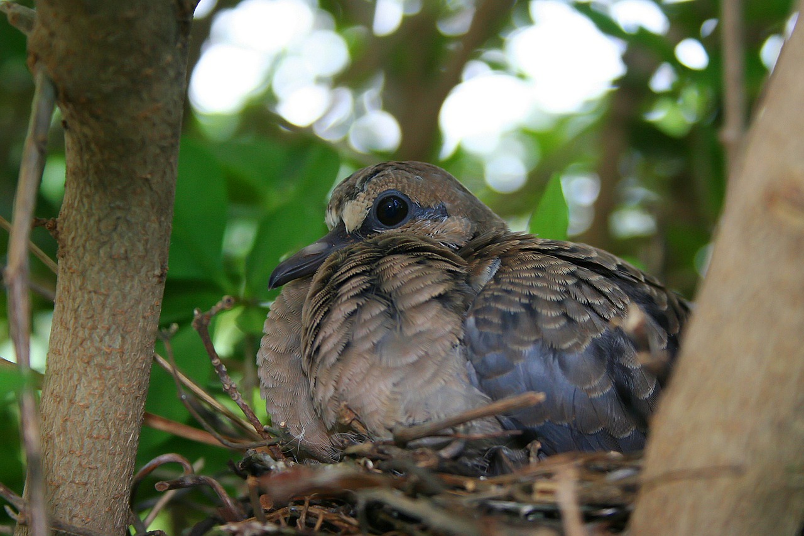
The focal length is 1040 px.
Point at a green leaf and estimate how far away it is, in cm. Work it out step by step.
Position in the image: (293, 218)
Edges: (247, 295), (333, 151)
Size in pixels = √((333 - 247)² + (295 - 151)²) = 168 px
True size ≈ 6.1 cm
Distance = focal length × true size / size in pixels = 1040 × 6.1 / 168 = 37.8 cm
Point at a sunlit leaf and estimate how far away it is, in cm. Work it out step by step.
Position in the image: (198, 217)
Edges: (197, 279), (198, 144)
Size in pixels = √((198 - 197)² + (279 - 144)²) = 135 px
True size ≈ 4.8 cm
Distance = focal length × true size / size in pixels = 1040 × 4.8 / 135 = 37.0 cm
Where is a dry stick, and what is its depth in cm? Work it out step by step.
Position in the image: (468, 417)
Edges: (394, 438), (543, 394)
Size in pixels = √((543 - 394)² + (438 - 394)²) = 155 px
True size ≈ 4.0 cm
Distance = focal length × true size / size in pixels = 1040 × 4.0 / 155 = 26.8 cm
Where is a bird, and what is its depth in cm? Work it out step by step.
Position in the image: (456, 325)
Edges: (273, 303), (675, 351)
Size in pixels = √((675 - 273)² + (351 - 303)²) = 405 px
True size ≈ 12.2 cm
Distance = focal length × true size / size in pixels = 1040 × 12.2 / 405 = 31.3 cm
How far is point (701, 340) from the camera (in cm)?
22.5
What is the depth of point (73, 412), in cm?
27.0
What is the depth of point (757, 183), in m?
0.224
